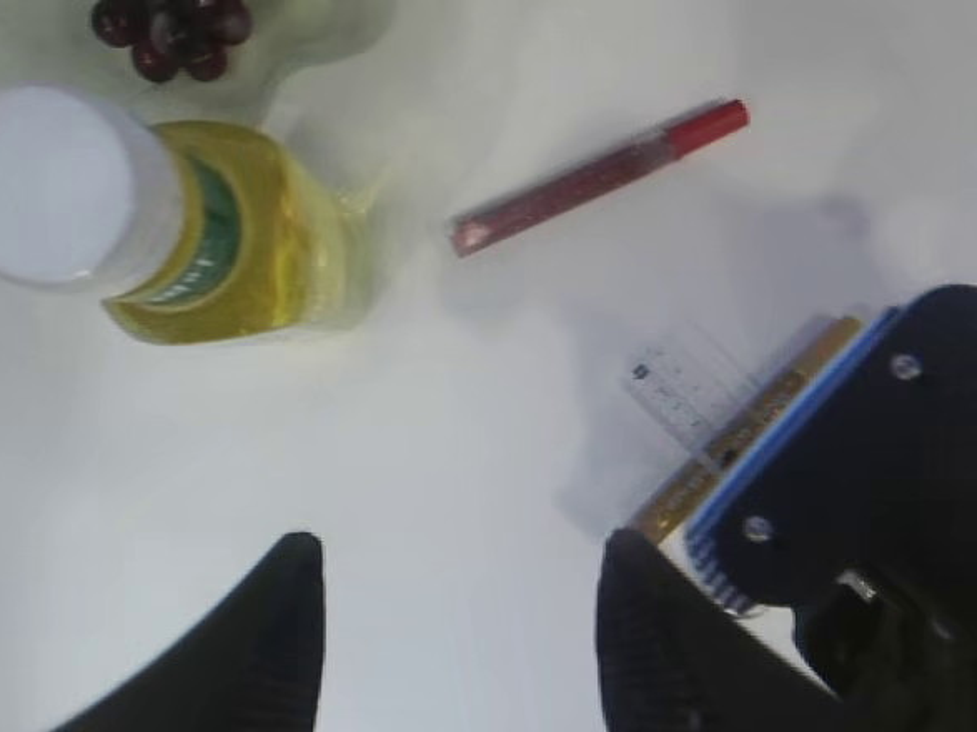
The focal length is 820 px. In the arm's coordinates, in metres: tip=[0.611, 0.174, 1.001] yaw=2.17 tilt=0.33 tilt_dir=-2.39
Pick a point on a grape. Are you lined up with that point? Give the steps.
Grape: at (153, 65)
Spot straight below the gripper: (482, 424)
Gap right in the picture: about -0.131 m
Gap up in the picture: about 0.145 m
Picture right, in the arm's axes = (cos(yaw), sin(yaw)) = (cos(2.17), sin(2.17)) = (-0.564, 0.826)
Picture up, in the arm's axes = (-sin(yaw), cos(yaw)) = (-0.826, -0.564)
Move = gap right * picture right + gap up * picture up = -0.131 * (-0.564, 0.826) + 0.145 * (-0.826, -0.564) = (-0.046, -0.190) m
Target = tip + move = (0.611, 0.174) + (-0.046, -0.190) = (0.565, -0.016) m
Distance to move = sqrt((-0.046)^2 + (-0.190)^2) = 0.195 m
Lined up (within 0.02 m)? 0.195 >= 0.02, so no
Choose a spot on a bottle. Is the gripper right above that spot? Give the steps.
Bottle: at (190, 225)
Spot straight below the gripper: (482, 424)
Gap right in the picture: about -0.060 m
Gap up in the picture: about 0.061 m
Picture right, in the arm's axes = (cos(yaw), sin(yaw)) = (cos(2.17), sin(2.17)) = (-0.564, 0.826)
Picture up, in the arm's axes = (-sin(yaw), cos(yaw)) = (-0.826, -0.564)
Move = gap right * picture right + gap up * picture up = -0.060 * (-0.564, 0.826) + 0.061 * (-0.826, -0.564) = (-0.017, -0.084) m
Target = tip + move = (0.611, 0.174) + (-0.017, -0.084) = (0.594, 0.090) m
Distance to move = sqrt((-0.017)^2 + (-0.084)^2) = 0.086 m
Lined up (within 0.02 m)? 0.086 >= 0.02, so no
